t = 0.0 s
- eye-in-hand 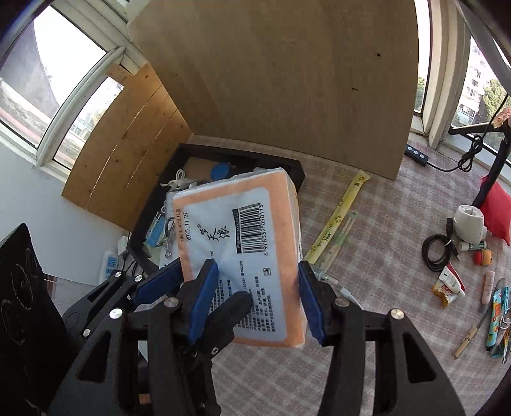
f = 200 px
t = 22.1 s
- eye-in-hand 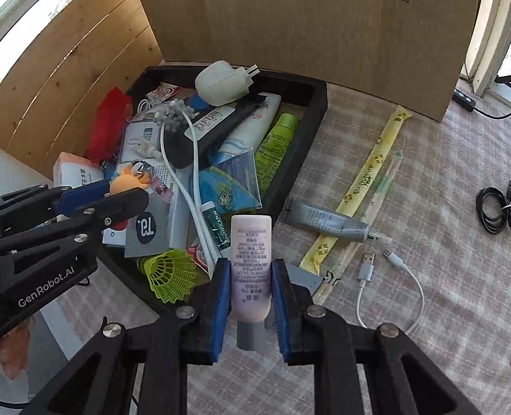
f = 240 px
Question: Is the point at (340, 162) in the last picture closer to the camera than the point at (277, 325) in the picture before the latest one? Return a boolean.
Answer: false

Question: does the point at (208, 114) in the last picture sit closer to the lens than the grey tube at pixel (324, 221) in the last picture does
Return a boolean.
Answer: false

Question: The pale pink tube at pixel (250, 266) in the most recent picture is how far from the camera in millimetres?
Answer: roughly 112mm

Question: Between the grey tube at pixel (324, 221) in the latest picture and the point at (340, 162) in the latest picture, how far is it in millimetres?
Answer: roughly 81mm

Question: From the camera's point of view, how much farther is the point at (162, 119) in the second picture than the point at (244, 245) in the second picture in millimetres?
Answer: roughly 173mm

